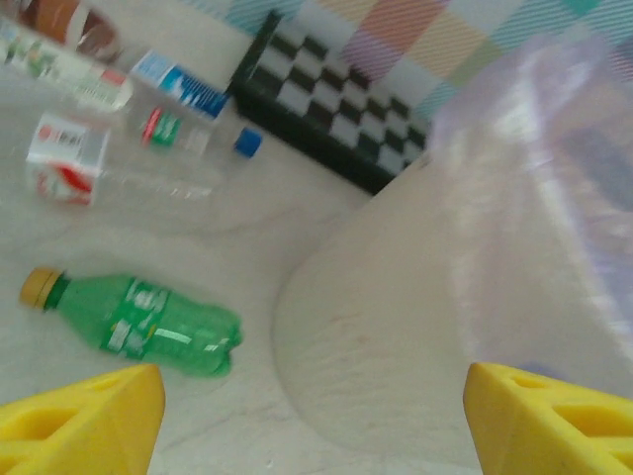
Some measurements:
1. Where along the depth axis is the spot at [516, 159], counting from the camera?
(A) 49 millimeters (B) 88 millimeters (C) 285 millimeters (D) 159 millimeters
D
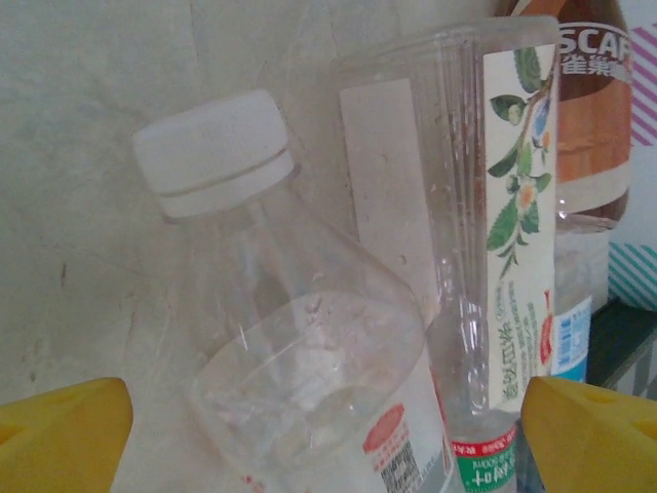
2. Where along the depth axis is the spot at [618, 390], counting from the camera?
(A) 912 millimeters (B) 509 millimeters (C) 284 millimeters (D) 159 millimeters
C
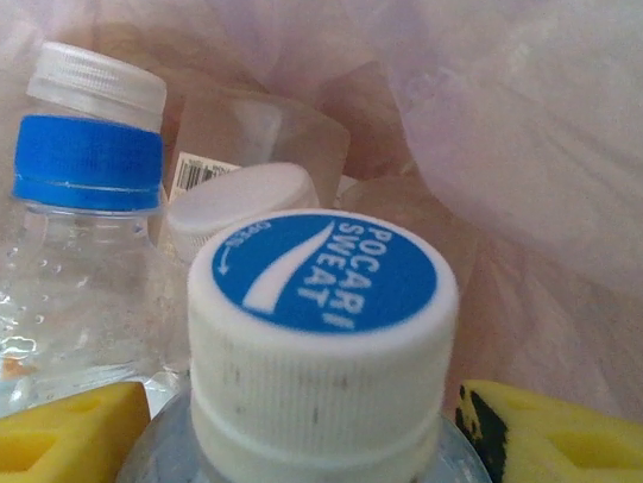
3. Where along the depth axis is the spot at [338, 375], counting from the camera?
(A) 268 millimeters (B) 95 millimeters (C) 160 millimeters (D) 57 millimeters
D
